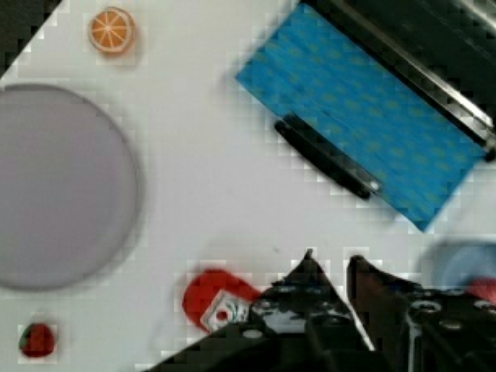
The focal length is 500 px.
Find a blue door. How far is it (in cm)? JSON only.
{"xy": [366, 135], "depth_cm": 55.5}
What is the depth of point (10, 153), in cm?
55.3
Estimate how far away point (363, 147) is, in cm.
55.5
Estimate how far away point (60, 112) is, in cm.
55.2
